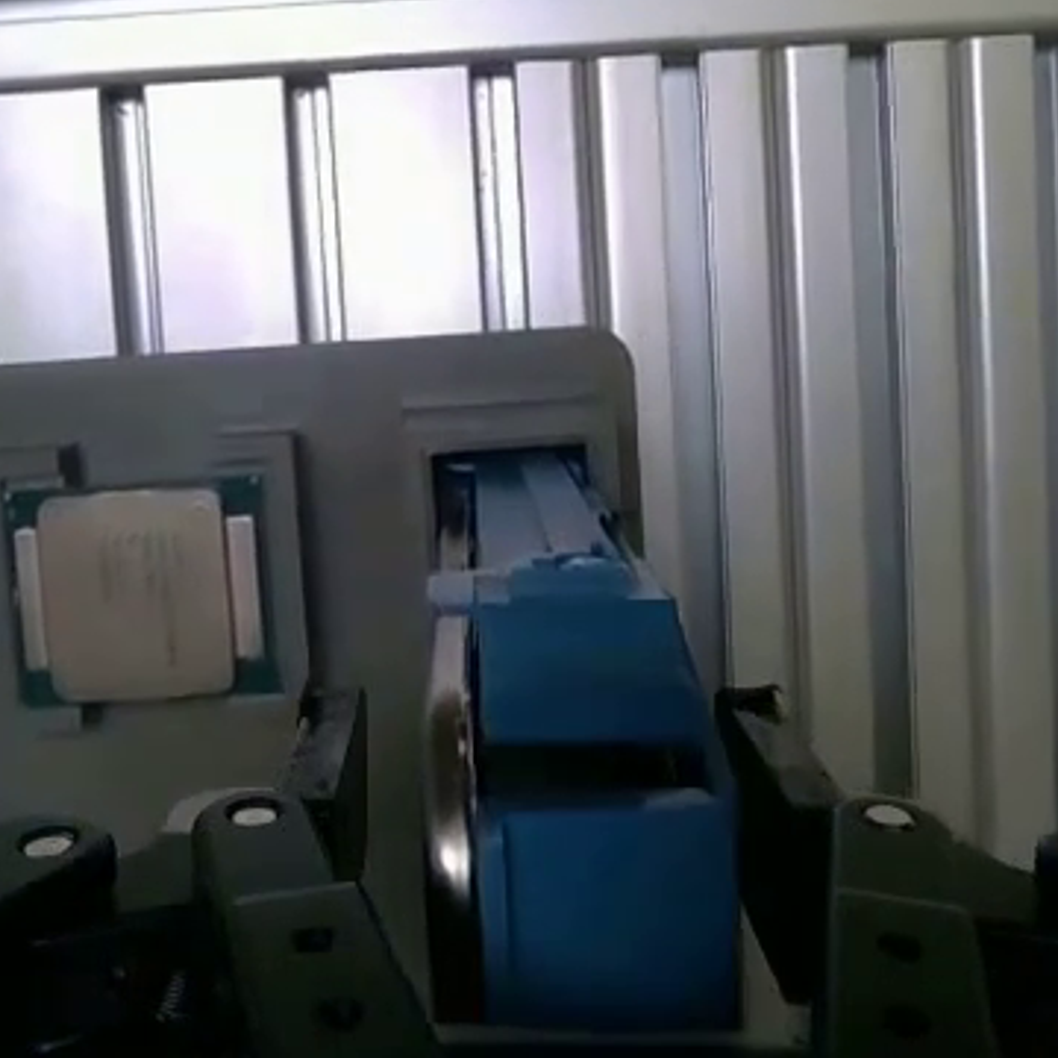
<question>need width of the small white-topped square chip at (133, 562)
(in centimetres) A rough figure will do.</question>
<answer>4</answer>
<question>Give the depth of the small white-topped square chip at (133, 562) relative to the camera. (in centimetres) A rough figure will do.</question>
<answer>23</answer>
